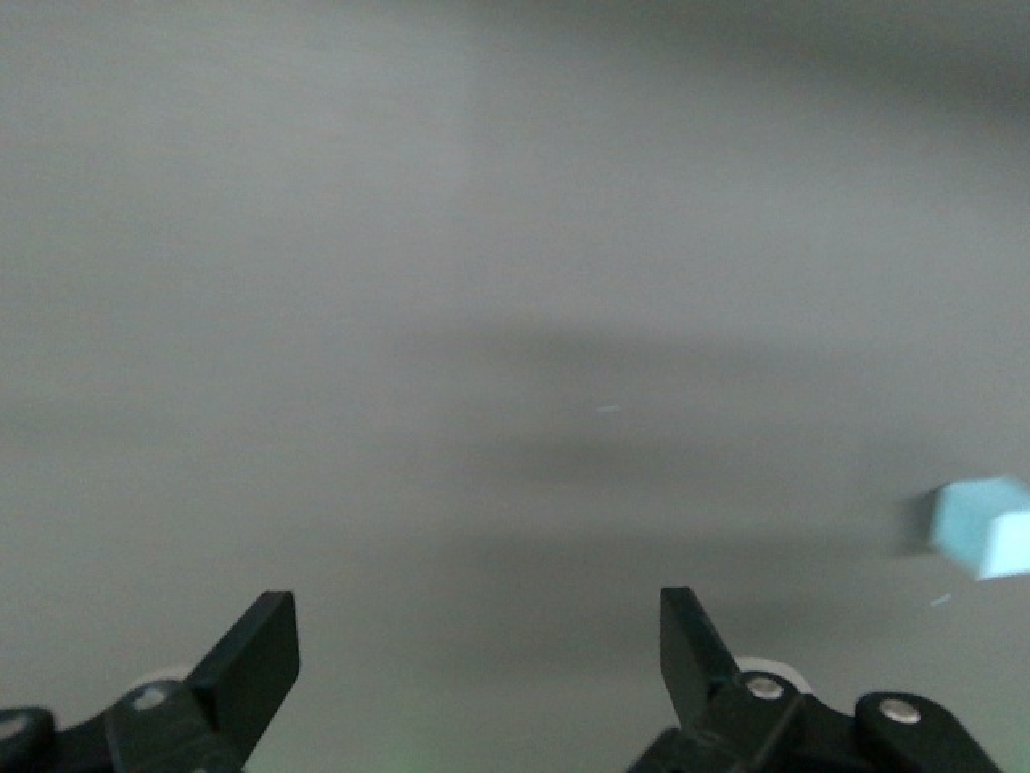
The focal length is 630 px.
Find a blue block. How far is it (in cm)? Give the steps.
Location: (982, 516)
Opposite edges: (980, 480), (980, 578)
Span in the image = 578 − 480 = 98 px
Real span ≈ 8.9 cm
Depth = focal length × real span ÷ span in the image = 630 × 8.9 ÷ 98 = 57.2 cm
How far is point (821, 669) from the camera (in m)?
0.62
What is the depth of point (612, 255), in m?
0.48
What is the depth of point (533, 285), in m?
0.48
